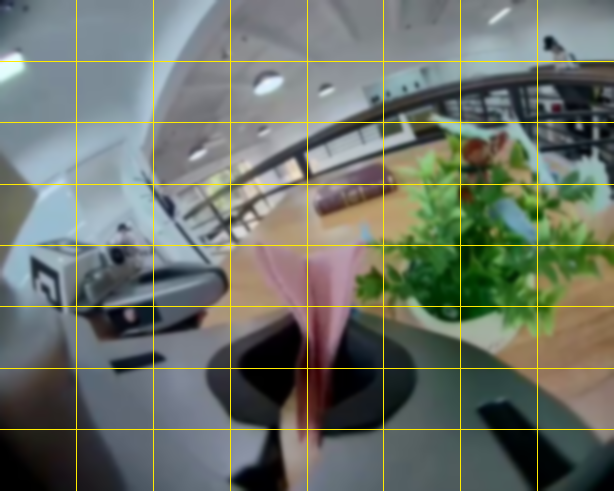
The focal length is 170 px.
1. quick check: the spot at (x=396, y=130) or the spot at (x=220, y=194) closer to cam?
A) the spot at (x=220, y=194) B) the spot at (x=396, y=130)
A
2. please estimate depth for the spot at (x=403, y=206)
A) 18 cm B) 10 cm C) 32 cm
C
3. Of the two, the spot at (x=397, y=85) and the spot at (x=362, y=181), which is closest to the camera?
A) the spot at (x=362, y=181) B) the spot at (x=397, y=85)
A
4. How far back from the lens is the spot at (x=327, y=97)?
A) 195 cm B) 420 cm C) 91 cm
B
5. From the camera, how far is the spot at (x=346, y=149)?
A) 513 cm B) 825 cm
A
